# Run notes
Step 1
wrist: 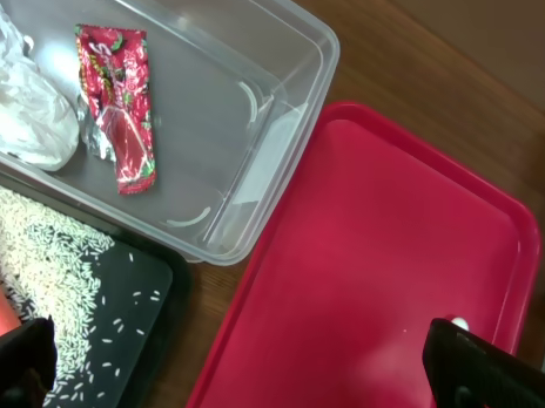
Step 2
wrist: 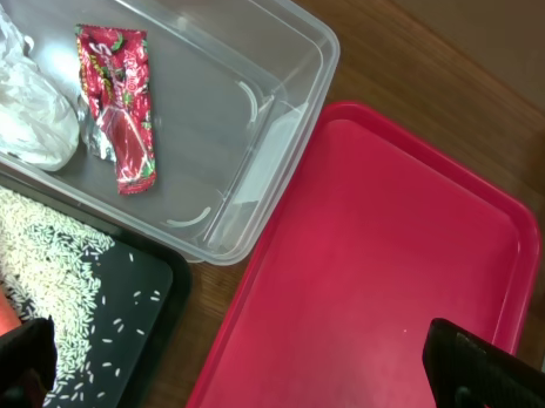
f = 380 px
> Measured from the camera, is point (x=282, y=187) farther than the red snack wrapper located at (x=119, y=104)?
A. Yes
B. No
B.
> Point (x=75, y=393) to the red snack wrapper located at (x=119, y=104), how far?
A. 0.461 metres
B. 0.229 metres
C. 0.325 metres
B.
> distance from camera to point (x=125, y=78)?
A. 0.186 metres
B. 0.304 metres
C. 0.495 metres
B.
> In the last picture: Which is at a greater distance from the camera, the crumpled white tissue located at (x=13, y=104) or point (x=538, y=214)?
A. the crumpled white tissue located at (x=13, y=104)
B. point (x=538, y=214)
B.
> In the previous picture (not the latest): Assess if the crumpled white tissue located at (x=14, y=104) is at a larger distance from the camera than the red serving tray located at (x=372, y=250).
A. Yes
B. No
B.
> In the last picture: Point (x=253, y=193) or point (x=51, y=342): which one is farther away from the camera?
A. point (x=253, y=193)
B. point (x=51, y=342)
A.
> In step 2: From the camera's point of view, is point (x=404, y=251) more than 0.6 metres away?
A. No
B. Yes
A.
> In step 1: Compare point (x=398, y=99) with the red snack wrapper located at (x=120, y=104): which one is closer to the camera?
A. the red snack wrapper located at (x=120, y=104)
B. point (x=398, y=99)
A.
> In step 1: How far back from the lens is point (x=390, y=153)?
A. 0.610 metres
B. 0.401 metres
B.
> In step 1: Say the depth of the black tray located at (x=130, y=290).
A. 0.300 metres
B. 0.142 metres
A.
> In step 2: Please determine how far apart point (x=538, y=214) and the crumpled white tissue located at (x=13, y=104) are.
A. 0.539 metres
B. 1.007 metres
A.
